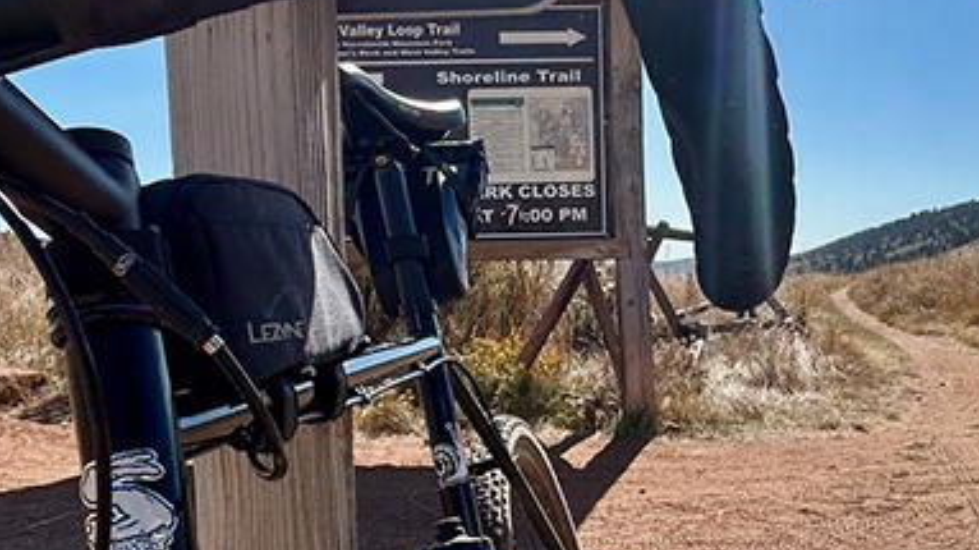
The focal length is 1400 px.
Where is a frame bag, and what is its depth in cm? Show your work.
Pixel: (256, 275)
Edge pixels: (169, 180), (336, 361)
Span in pixels = √((336 - 169)² + (361 - 180)²) = 246 px
Actual span ≈ 14.2 cm
Distance from the camera = focal length · actual span / span in pixels = 1400 · 14.2 / 246 = 80.8 cm
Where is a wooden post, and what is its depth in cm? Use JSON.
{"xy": [251, 72], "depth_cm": 115.8}
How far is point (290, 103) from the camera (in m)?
1.155
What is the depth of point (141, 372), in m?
0.709
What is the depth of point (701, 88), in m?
0.611
